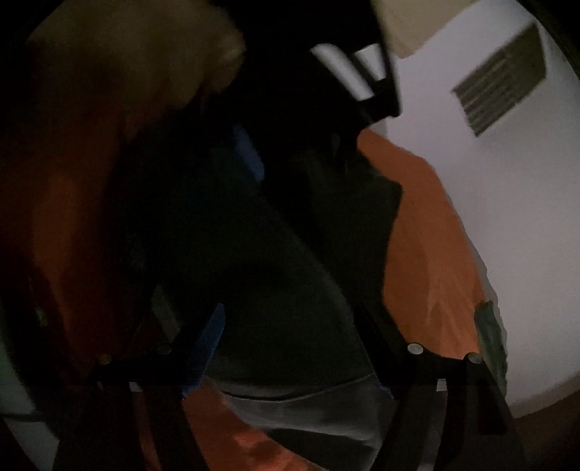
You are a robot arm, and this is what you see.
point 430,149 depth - 96.5 centimetres
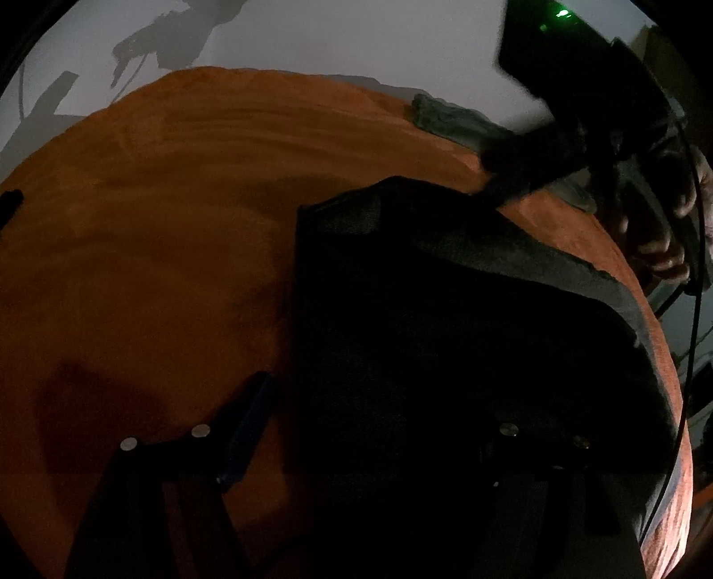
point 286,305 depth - 13.9 centimetres
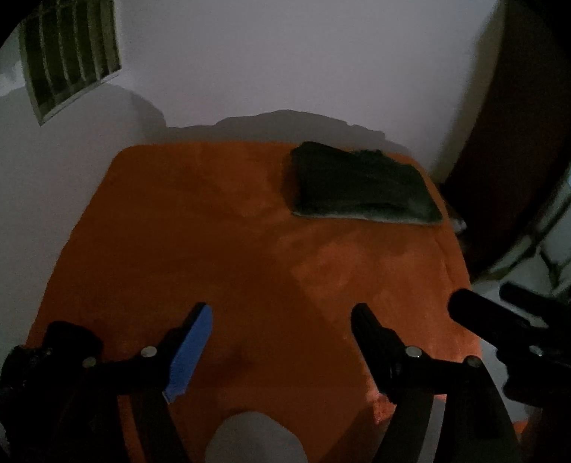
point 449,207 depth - 103.8 centimetres
